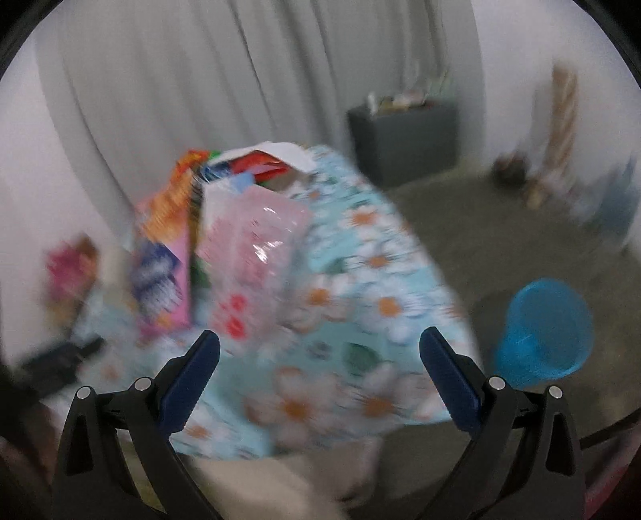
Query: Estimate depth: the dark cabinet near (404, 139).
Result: approximately 41.6 inches
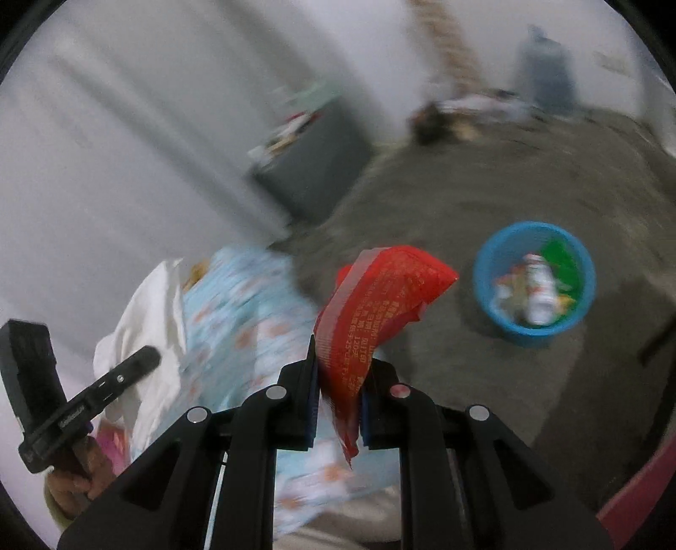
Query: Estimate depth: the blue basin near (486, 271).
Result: approximately 19.1 inches
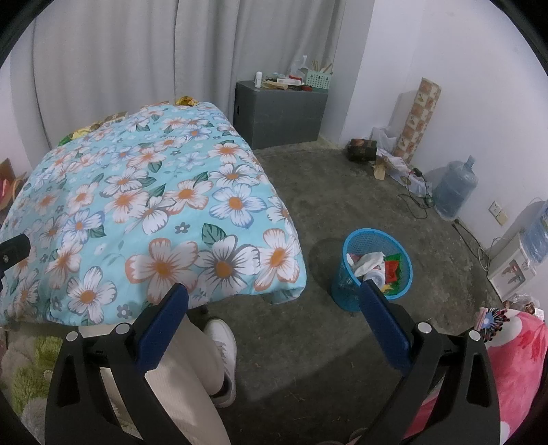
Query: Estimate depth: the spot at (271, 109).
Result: approximately 44.7 inches
